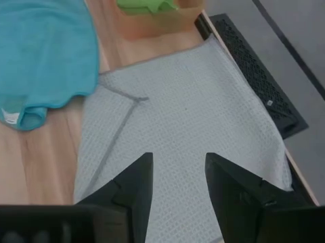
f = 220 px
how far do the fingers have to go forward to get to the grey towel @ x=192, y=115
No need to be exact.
It's 0.30 m.
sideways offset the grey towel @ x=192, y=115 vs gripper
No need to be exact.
It comes to 0.05 m to the right.
